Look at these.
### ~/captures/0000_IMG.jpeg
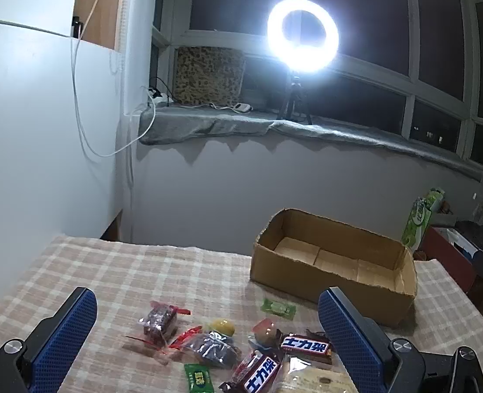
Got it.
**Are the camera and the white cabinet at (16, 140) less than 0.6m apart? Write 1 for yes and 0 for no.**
1

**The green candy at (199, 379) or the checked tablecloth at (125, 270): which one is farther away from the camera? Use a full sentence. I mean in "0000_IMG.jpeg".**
Ranking the green candy at (199, 379) and the checked tablecloth at (125, 270) by depth, the farther comes out as the checked tablecloth.

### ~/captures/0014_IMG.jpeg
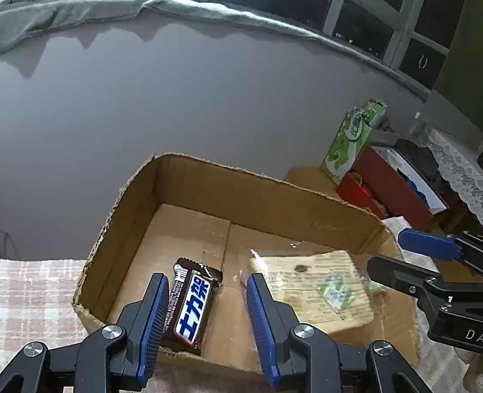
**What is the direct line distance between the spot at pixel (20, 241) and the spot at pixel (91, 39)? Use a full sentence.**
From the spot at pixel (20, 241) to the spot at pixel (91, 39) it is 0.621m.

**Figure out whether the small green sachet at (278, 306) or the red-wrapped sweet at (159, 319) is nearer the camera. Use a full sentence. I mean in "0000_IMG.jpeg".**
From the camera's viewpoint, the closer of the red-wrapped sweet at (159, 319) and the small green sachet at (278, 306) is the red-wrapped sweet.

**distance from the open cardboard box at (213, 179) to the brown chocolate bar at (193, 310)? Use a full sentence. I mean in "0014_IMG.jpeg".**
Measured point to point, the open cardboard box at (213, 179) and the brown chocolate bar at (193, 310) are 0.126m apart.

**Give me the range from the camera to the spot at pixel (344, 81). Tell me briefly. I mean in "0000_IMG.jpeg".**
The camera depth at the spot at pixel (344, 81) is 1.478m.

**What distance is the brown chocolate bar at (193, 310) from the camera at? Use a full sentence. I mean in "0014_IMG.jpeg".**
The camera sees the brown chocolate bar at (193, 310) at a depth of 0.175m.

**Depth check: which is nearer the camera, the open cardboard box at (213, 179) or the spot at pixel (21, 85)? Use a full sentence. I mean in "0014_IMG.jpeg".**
The open cardboard box at (213, 179) and the spot at pixel (21, 85) differ in depth, and the closer of them is the open cardboard box at (213, 179).

